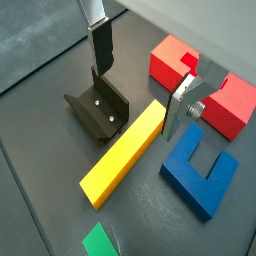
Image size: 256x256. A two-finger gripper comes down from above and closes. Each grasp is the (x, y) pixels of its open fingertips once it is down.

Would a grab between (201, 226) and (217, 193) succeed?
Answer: No

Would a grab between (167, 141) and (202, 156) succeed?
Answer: Yes

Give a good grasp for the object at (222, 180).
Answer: [[176, 206], [196, 166]]

